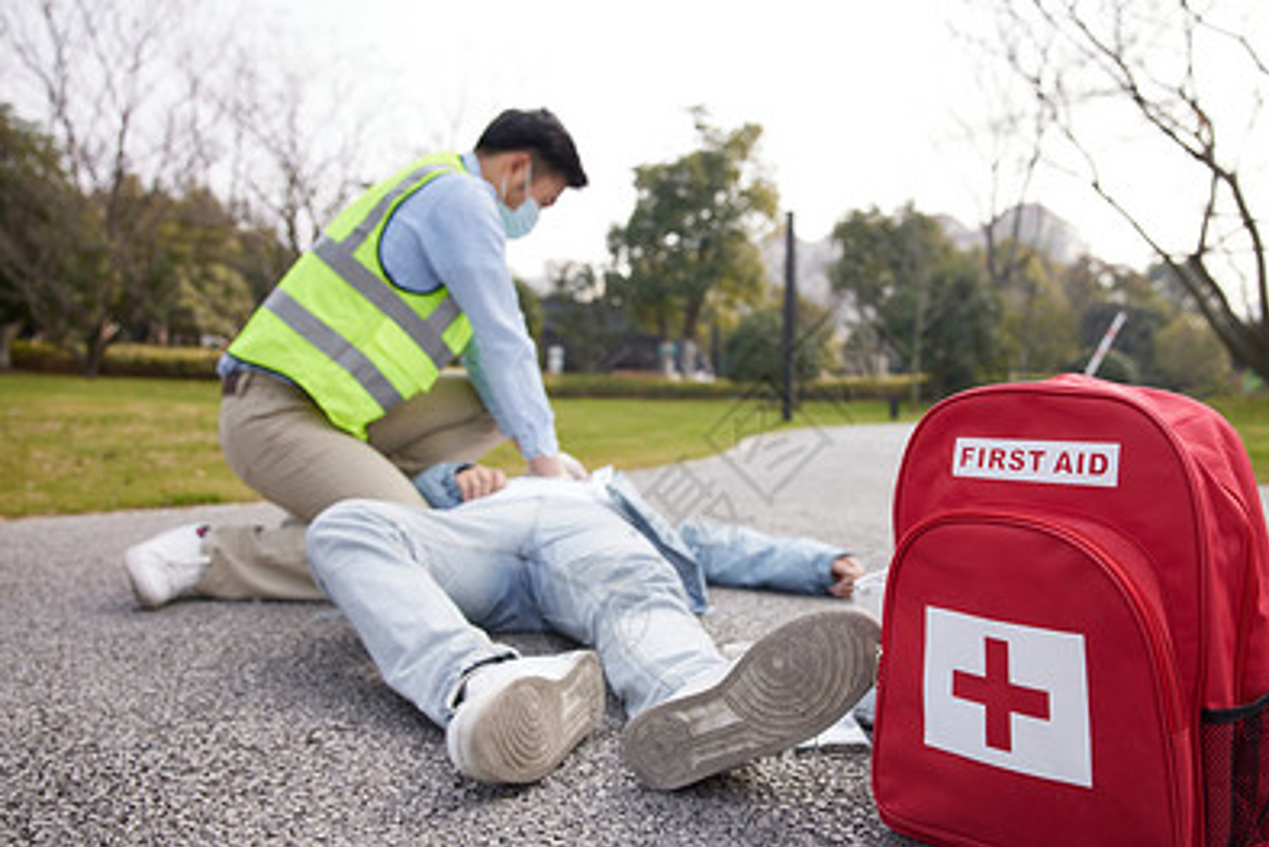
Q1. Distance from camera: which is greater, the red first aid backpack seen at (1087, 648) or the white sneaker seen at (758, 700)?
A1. The white sneaker.

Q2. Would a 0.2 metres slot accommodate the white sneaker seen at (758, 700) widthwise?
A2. Yes.

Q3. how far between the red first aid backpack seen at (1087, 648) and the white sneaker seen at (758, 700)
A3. 12.0 inches.

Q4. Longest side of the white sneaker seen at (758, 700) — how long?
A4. 10.3 inches.

